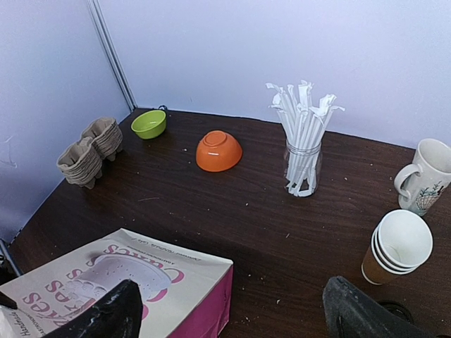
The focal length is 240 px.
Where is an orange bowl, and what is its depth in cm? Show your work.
Pixel: (220, 151)
Edges: (196, 151), (242, 151)
Size in pixels = 242 − 196 = 46 px
Actual size ≈ 10.9 cm
Distance = focal length × actual size / size in pixels = 240 × 10.9 / 46 = 56.9 cm
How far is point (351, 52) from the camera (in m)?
0.446
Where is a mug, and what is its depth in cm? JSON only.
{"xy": [421, 181], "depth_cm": 32.2}
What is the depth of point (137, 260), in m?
0.271
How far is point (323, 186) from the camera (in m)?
0.479
